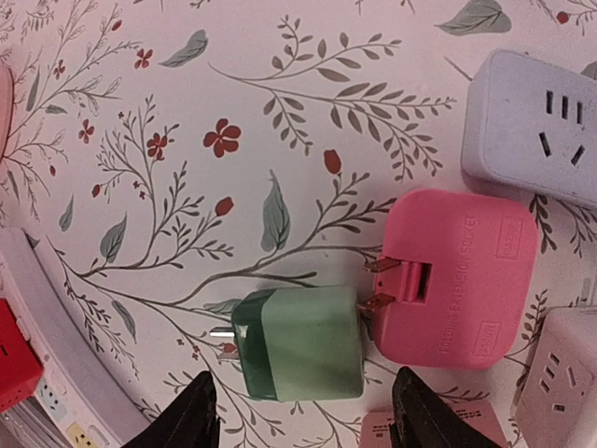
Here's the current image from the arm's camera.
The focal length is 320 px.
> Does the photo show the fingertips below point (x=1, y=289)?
yes
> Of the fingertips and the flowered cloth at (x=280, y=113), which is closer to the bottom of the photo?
the fingertips
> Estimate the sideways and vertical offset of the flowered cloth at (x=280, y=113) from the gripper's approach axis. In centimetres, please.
left 0.9 centimetres, up 7.5 centimetres
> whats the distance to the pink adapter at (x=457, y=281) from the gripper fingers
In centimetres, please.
6.1 centimetres
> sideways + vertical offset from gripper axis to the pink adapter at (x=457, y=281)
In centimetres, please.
right 5.2 centimetres, up 2.8 centimetres
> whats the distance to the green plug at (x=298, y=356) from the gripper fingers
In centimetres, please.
1.2 centimetres
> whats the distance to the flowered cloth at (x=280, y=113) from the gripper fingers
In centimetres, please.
10.1 centimetres
